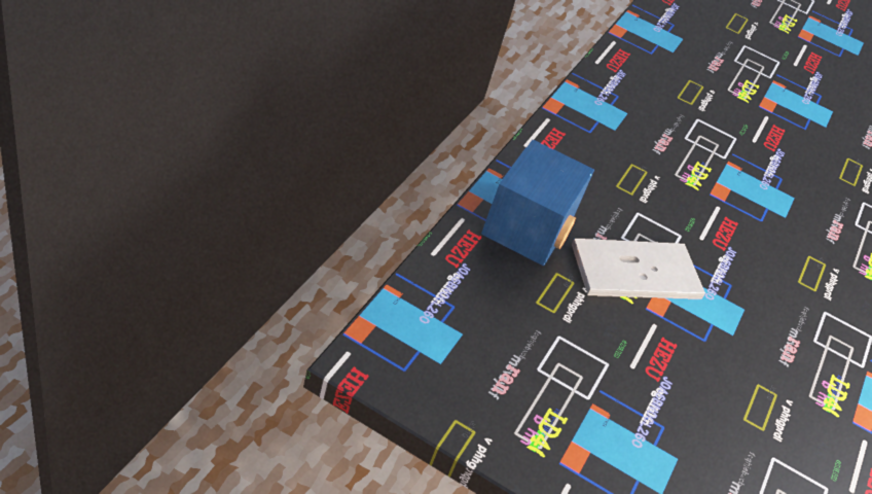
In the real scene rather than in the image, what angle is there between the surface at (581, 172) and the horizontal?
0 deg
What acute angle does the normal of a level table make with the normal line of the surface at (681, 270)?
0 deg
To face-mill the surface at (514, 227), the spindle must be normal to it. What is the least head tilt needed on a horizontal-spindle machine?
0 deg
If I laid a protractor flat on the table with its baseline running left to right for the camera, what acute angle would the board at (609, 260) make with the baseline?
8 deg
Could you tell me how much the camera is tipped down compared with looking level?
44 deg
